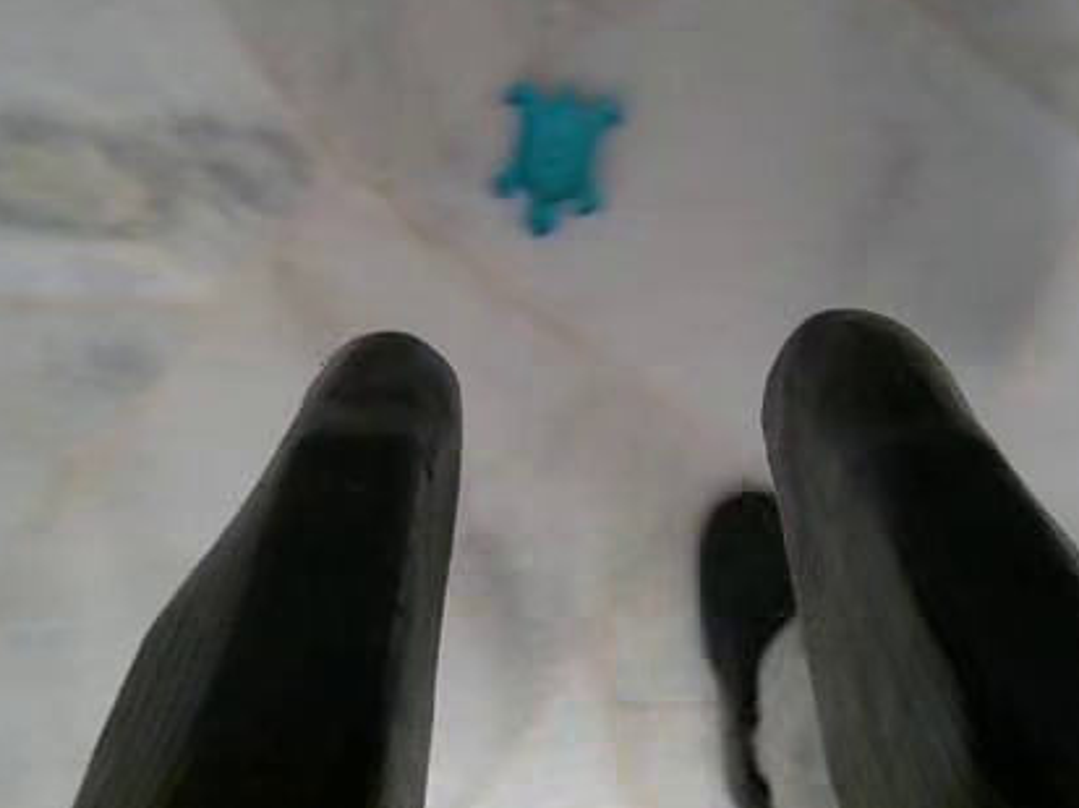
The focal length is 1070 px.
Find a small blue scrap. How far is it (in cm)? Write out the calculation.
Position in the image: (555, 152)
Edges: (548, 232), (567, 85)
Size in the image = √((567 − 548)² + (232 − 85)²) = 148 px
Actual size ≈ 8.8 cm
Depth = focal length × actual size / size in the image = 1070 × 8.8 / 148 = 63.6 cm
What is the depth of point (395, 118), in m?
0.64
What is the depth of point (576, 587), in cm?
62.8
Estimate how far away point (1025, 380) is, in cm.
62.8
